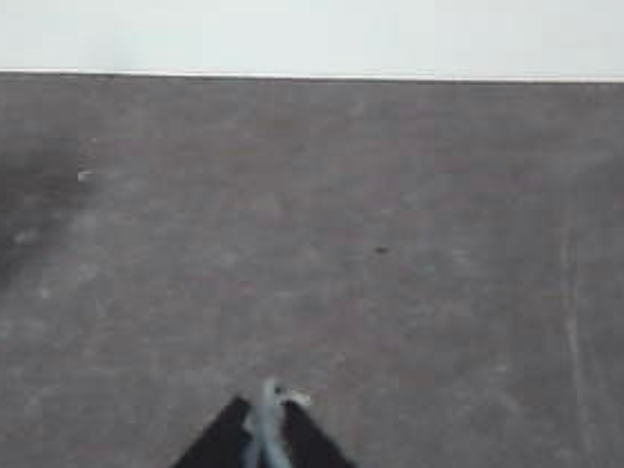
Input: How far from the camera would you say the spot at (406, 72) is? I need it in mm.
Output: 761 mm
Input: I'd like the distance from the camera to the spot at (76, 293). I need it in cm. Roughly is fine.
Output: 47 cm
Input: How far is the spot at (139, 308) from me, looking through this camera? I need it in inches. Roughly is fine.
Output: 18 in
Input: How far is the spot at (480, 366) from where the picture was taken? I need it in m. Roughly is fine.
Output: 0.43 m
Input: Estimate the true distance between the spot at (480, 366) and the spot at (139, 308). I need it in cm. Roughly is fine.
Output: 16 cm
